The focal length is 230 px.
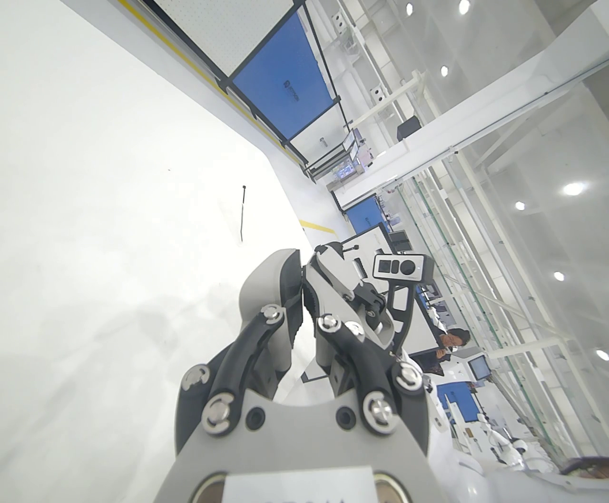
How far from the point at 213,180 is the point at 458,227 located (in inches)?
209.90

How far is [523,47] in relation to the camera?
2.309 meters

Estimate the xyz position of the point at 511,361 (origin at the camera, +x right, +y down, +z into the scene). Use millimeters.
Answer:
(4284, 1914, 4273)

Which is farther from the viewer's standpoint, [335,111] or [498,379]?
[498,379]

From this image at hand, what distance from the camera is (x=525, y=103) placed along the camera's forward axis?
7.925 feet

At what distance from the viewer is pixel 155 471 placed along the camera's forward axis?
15.6 centimetres

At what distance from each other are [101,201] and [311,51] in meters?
2.635

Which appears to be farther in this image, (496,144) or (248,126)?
(496,144)

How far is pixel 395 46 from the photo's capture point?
3823mm

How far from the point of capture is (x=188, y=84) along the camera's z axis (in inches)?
58.89

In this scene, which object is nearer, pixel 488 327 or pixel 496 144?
pixel 496 144

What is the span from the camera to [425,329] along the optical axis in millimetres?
1179

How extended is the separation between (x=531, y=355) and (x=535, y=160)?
3.541 meters

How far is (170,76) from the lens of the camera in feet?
4.425

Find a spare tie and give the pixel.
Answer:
[243,196]

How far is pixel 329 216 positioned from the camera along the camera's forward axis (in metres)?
3.853

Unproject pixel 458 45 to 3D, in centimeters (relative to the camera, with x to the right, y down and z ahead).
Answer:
(228.8, -322.3, 301.4)

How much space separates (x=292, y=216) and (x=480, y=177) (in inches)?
194.24
